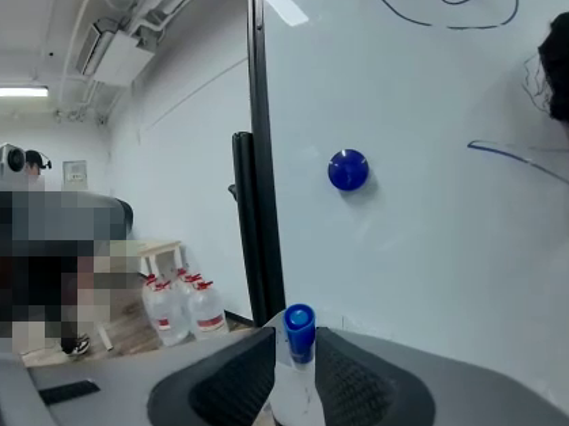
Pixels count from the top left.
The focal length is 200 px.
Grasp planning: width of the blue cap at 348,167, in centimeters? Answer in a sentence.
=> The real width of the blue cap at 348,167 is roughly 2.9 cm.
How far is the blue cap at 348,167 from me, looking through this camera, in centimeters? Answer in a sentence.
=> The blue cap at 348,167 is at a depth of 13.6 cm.
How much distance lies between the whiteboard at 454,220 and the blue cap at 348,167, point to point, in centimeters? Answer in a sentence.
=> The segment joining the whiteboard at 454,220 and the blue cap at 348,167 has a length of 8.0 cm.
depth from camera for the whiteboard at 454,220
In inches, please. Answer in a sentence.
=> The camera is separated from the whiteboard at 454,220 by 4.5 in.
